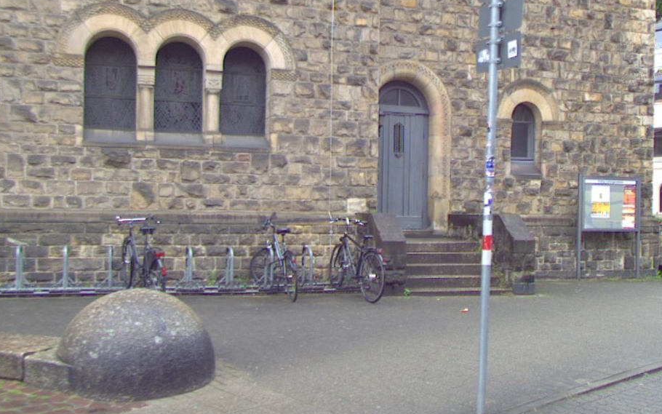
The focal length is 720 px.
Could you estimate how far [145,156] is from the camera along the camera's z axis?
10.9 metres

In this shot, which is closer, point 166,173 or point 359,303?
point 359,303

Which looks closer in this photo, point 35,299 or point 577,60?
point 35,299

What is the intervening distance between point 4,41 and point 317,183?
16.6 ft

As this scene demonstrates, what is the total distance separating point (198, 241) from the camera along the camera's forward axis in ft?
36.4

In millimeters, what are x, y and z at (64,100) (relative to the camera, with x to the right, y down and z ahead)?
(-3917, -1507, 10579)

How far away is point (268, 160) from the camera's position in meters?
11.5

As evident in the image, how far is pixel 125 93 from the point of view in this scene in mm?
11236

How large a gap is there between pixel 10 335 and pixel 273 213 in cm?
468

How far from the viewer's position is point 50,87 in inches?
414

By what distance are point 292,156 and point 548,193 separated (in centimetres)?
561

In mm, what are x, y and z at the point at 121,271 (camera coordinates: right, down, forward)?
(-3064, 918, 10548)

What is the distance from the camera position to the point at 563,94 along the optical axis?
47.3 feet

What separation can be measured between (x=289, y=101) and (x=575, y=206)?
6.43m

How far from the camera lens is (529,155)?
1451 cm

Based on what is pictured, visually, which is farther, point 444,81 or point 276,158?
point 444,81

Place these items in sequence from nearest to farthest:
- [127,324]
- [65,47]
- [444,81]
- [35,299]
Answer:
[127,324], [35,299], [65,47], [444,81]

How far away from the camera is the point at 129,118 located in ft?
36.9

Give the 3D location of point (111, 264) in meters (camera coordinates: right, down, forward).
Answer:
(-3.07, 0.77, 10.04)

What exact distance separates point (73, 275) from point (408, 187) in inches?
247

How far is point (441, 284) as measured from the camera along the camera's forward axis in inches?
447

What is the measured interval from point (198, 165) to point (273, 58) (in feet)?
6.68

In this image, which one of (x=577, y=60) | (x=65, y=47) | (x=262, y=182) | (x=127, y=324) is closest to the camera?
(x=127, y=324)
